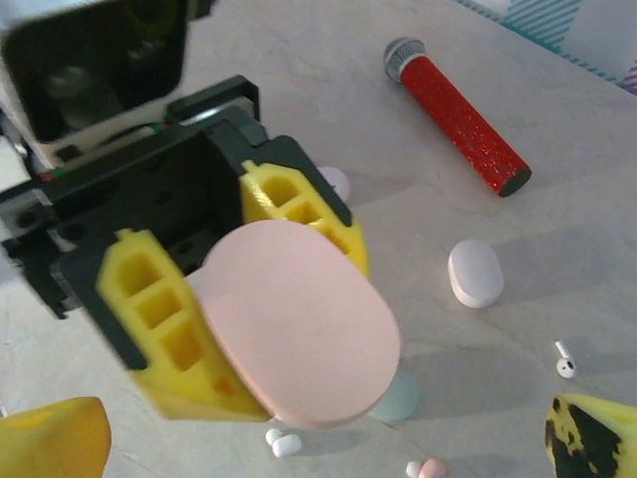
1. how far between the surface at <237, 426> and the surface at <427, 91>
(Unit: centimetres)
38.5 centimetres.
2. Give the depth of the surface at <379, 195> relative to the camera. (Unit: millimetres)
457 millimetres.
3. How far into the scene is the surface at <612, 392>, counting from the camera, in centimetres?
34.1 centimetres.
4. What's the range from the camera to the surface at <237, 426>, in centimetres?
34.4 centimetres.
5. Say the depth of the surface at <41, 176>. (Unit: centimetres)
12.9 centimetres.
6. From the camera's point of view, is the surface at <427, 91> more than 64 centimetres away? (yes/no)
No.
